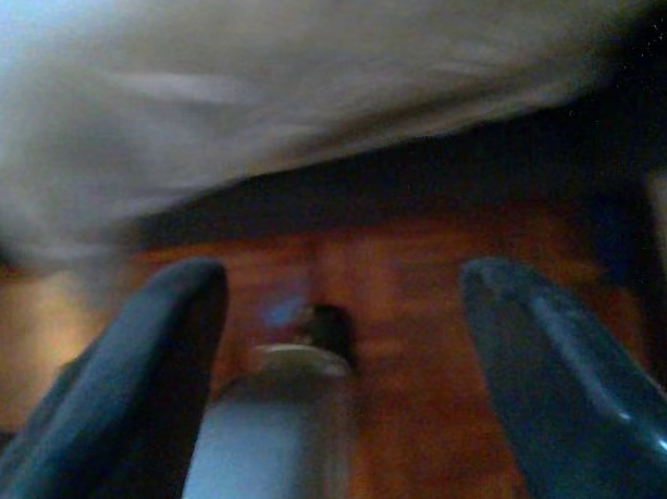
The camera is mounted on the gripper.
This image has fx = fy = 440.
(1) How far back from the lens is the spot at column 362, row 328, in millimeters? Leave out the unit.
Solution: 657
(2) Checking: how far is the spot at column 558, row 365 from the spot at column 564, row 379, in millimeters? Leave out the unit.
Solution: 2
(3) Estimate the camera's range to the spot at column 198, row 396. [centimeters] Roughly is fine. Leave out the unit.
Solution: 8
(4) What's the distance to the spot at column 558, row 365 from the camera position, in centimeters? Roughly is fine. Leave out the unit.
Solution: 6
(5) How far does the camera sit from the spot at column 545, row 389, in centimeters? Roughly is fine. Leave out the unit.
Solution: 7
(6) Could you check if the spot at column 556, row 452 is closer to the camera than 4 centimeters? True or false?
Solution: False
